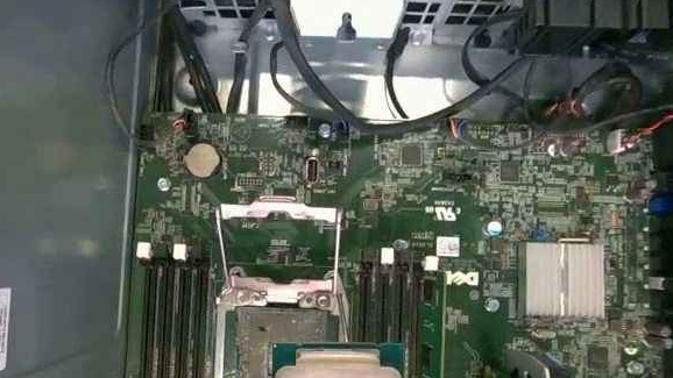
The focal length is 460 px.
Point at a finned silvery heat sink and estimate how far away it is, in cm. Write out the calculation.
Position in the image: (561, 279)
Edge pixels: (519, 280), (604, 280)
Size in the image = 604 - 519 = 85 px
Physical size ≈ 4.6 cm
Distance = focal length × physical size / size in the image = 460 × 4.6 / 85 = 24.9 cm
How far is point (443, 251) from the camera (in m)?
0.269
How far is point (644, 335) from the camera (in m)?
0.263
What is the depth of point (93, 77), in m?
0.222
